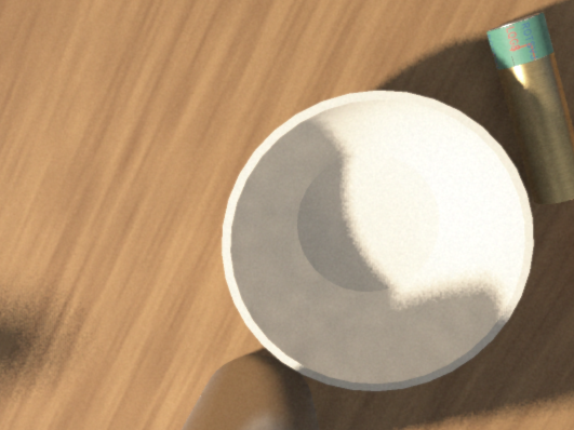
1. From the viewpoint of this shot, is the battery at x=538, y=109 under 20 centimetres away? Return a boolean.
False
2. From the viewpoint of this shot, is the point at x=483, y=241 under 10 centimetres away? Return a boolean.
False
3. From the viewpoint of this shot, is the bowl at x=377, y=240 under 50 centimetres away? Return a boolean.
True
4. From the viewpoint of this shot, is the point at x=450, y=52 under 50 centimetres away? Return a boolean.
True
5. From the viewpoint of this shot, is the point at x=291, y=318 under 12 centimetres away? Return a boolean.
False
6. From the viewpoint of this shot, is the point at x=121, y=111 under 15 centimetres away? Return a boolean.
False
